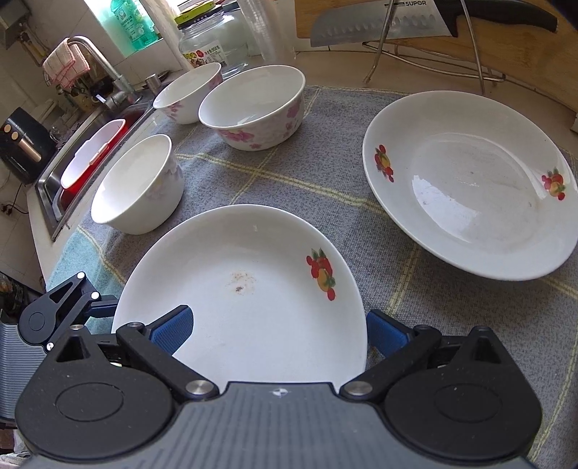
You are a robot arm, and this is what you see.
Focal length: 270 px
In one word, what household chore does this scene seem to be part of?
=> Dishwashing
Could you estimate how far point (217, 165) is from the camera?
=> Approximately 0.259 m.
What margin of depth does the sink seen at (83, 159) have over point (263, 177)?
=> Approximately 0.269 m.
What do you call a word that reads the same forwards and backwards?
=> A palindrome
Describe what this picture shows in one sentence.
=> A black gripper with blue pads is at the edge of a white plate with a red fruit design, on a grey cloth with other white dishes and bowls near a kitchen sink.
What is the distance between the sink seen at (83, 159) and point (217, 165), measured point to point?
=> Approximately 0.499 m.
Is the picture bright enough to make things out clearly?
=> Yes, the scene is well lit and the dishes are easy to see.
